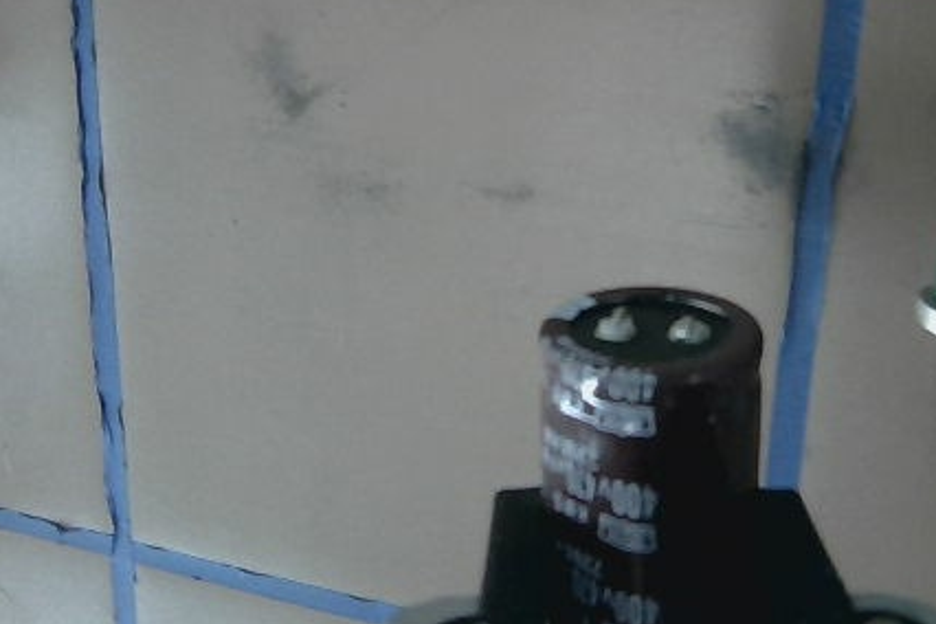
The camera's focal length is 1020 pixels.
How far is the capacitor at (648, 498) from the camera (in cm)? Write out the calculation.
Actual size ≈ 2.8 cm
Endpoints: (543, 498), (750, 498)
Size in pixels = 750 - 543 = 207 px
Depth = focal length · actual size / size in pixels = 1020 · 2.8 / 207 = 13.8 cm
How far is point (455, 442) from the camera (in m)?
0.34
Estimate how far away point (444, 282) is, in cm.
32.3
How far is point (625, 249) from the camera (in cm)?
30.3
